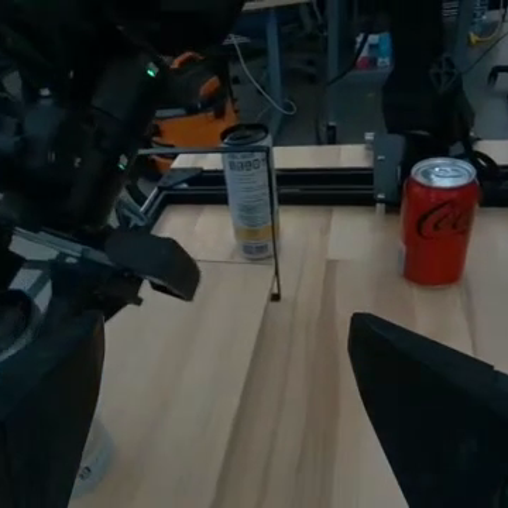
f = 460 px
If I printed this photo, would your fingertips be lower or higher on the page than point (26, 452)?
higher
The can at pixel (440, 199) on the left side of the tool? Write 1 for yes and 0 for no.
0
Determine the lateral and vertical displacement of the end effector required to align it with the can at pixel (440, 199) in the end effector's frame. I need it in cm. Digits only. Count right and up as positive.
20.9, -3.5
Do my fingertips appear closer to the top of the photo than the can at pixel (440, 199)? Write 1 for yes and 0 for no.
0
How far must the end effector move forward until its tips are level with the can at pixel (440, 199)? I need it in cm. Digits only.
31.0
